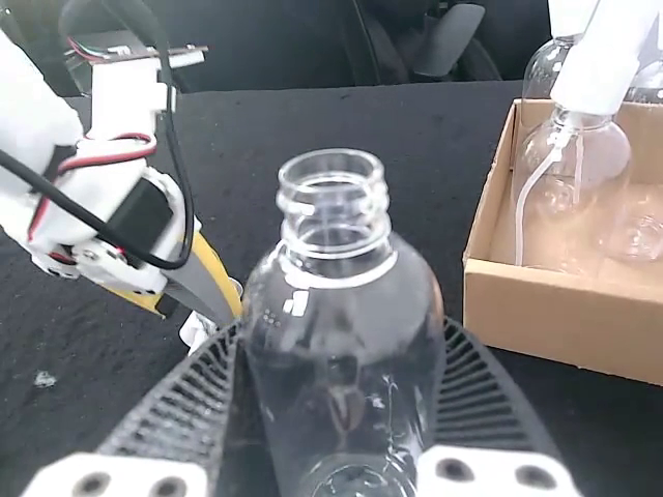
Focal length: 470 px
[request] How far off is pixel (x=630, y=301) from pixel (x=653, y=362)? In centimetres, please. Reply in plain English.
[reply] As the crow flies, pixel (x=653, y=362) to pixel (x=630, y=301) is 3.8 centimetres.
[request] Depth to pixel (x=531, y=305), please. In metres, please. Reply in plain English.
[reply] Pixel (x=531, y=305) appears at a camera distance of 0.188 metres.
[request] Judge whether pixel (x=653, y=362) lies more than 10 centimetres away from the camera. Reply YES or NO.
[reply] YES
